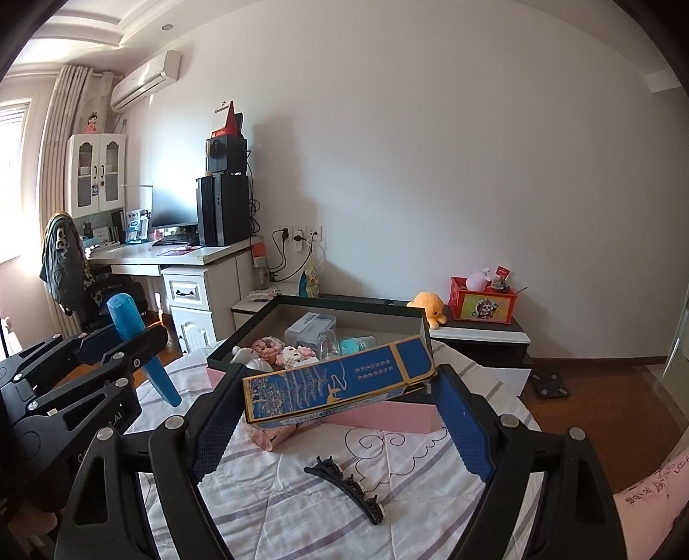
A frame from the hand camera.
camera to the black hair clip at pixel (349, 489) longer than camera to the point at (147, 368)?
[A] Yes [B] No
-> A
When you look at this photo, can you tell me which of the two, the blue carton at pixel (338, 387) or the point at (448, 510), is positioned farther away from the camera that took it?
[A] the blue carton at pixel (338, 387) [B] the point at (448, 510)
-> B
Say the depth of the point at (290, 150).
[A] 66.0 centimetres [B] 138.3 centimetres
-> B
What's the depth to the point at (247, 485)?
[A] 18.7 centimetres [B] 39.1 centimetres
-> A
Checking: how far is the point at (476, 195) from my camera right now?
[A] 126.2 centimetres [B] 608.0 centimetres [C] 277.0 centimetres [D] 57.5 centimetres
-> A
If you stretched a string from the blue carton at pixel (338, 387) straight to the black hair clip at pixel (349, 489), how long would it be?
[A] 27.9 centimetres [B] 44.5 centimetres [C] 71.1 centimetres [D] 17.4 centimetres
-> D
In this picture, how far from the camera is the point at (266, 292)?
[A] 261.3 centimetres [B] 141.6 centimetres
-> B
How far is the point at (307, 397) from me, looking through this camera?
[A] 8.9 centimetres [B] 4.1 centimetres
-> A
